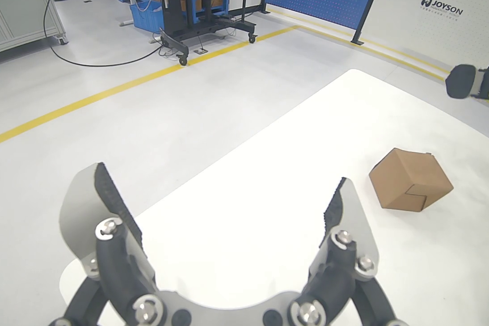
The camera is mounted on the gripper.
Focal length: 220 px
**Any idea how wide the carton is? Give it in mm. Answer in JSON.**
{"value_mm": 121}

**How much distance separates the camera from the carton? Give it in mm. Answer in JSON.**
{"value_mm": 336}

